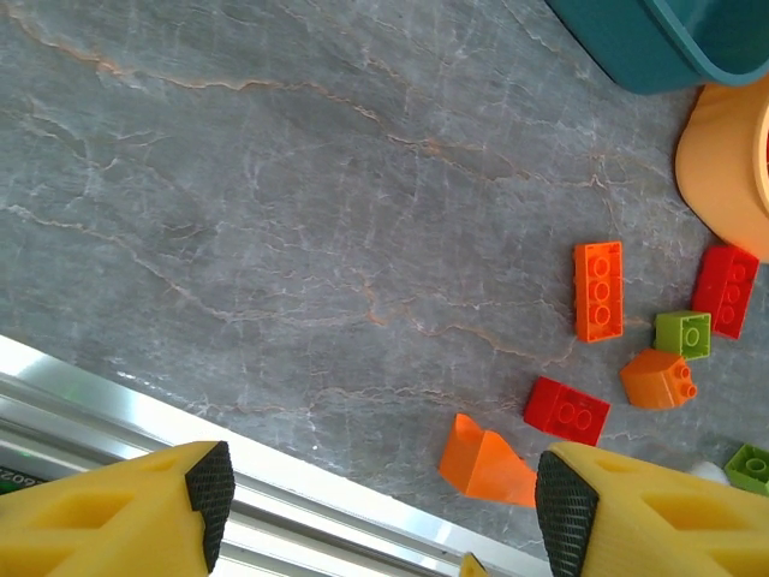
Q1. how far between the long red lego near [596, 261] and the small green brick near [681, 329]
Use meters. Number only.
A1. 0.086

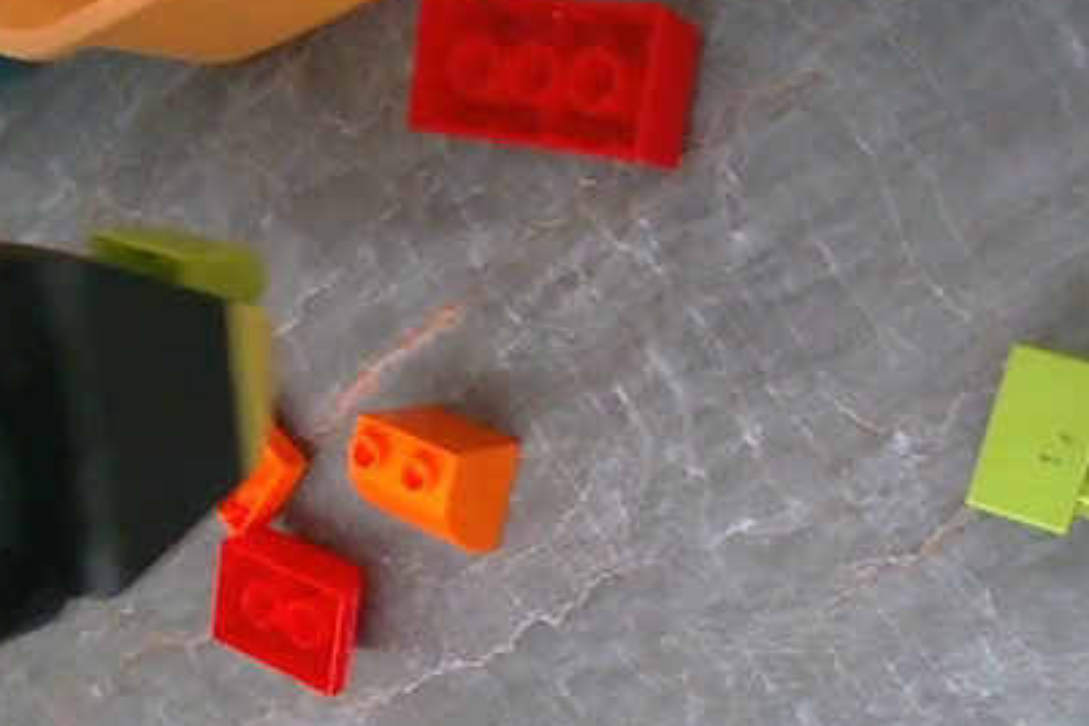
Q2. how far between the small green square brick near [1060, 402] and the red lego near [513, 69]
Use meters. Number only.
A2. 0.141

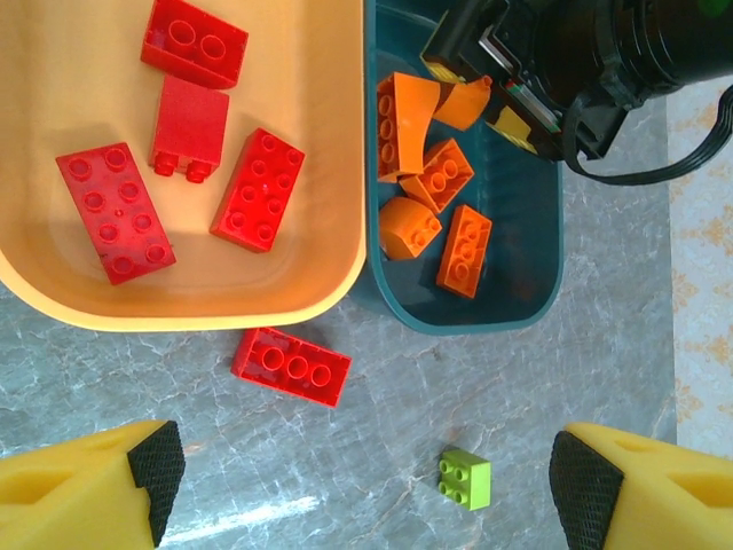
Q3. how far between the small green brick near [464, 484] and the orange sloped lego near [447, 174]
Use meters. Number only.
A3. 0.219

